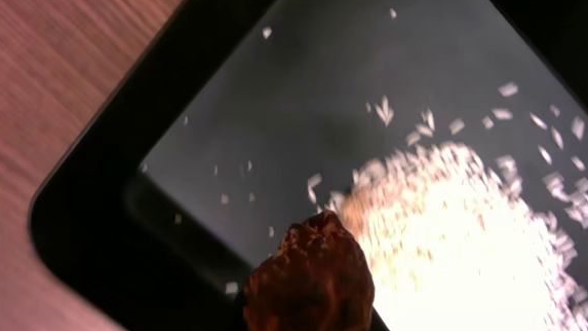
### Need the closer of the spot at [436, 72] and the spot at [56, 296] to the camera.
The spot at [436, 72]

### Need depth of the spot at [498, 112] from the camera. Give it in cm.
12.9 cm

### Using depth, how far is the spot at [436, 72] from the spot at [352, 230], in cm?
7.4 cm

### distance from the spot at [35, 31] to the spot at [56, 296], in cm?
12.9 cm

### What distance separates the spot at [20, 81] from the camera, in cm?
14.2 cm

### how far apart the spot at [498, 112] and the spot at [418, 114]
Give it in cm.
3.1 cm

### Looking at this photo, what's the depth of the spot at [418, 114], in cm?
13.1 cm

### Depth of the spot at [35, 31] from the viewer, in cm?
13.6 cm

